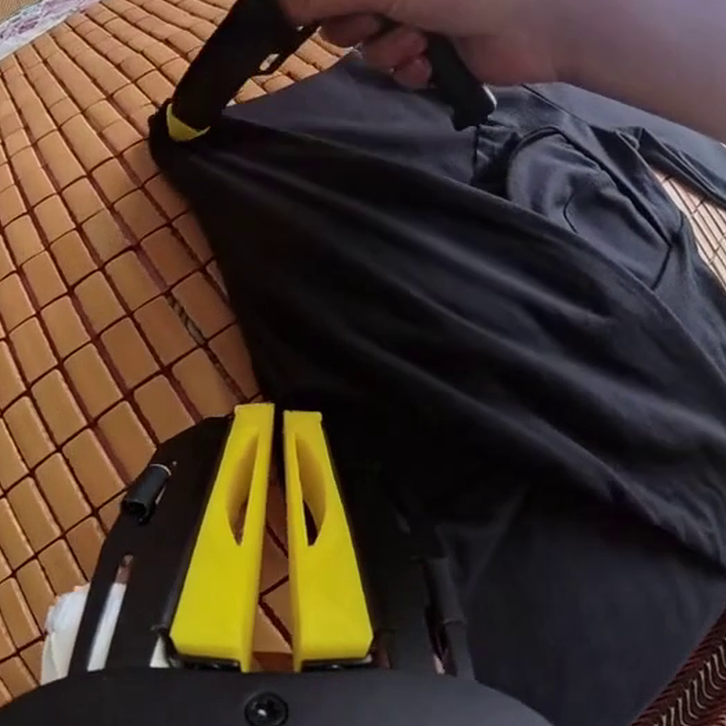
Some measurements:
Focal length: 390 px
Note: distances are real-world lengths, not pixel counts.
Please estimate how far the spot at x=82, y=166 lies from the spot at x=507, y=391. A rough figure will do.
31 cm
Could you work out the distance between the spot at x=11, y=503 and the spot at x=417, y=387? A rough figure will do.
23 cm
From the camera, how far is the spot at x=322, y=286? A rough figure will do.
20 cm
